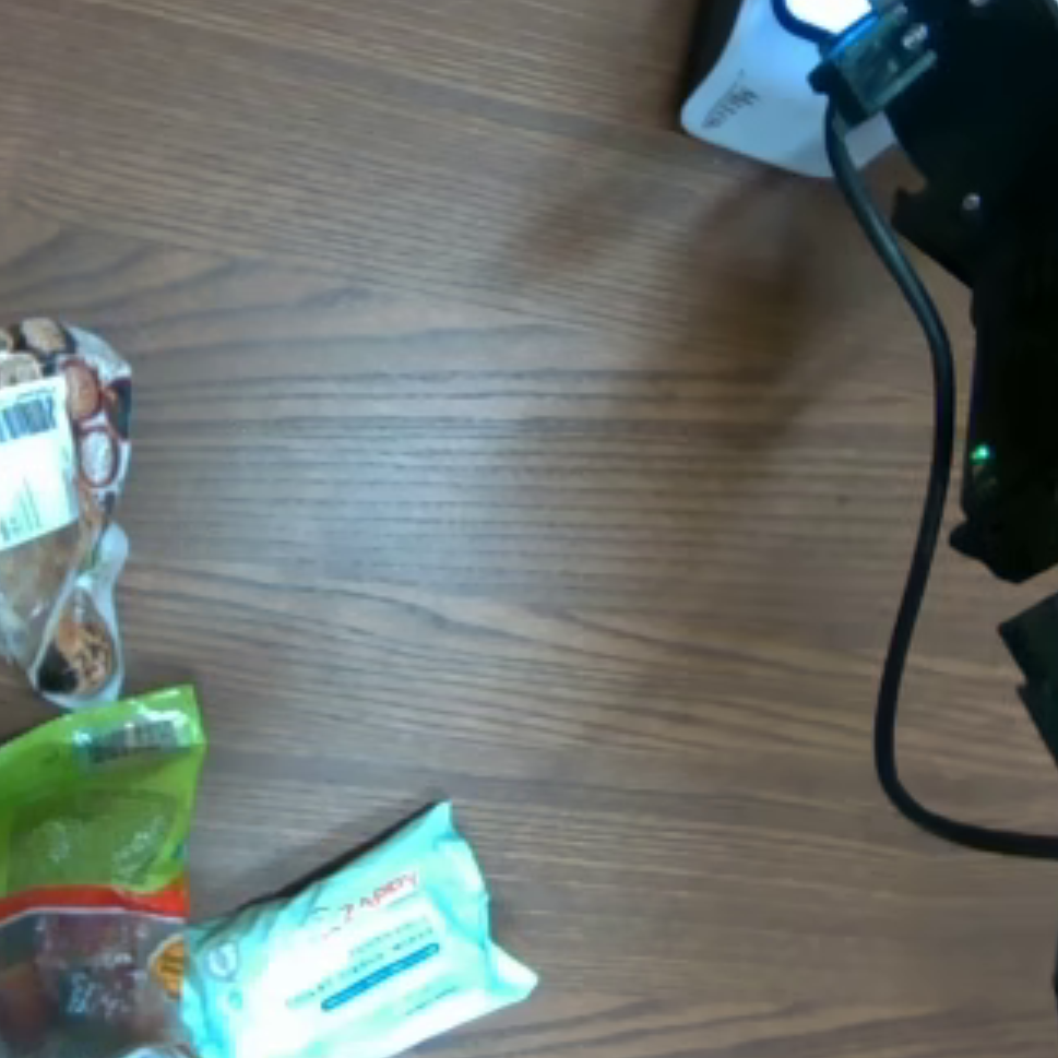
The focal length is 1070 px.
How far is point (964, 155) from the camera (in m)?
0.318
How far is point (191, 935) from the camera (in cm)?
40.1
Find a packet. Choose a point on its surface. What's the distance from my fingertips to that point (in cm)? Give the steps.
Where the fingertips would meet: pixel (472, 910), depth ≈ 9.5 cm
Packet: pixel (352, 971), depth ≈ 40.1 cm
Forward = object depth - fingertip depth = 40.1 - 9.5 = 30.6 cm
Right of the fingertips ≈ -4.9 cm
Down from the fingertips ≈ 13.2 cm
Distance = √(forward² + right² + down²) = √(30.6² + (-4.9)² + 13.2²) = 33.7 cm
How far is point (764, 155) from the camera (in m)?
0.478
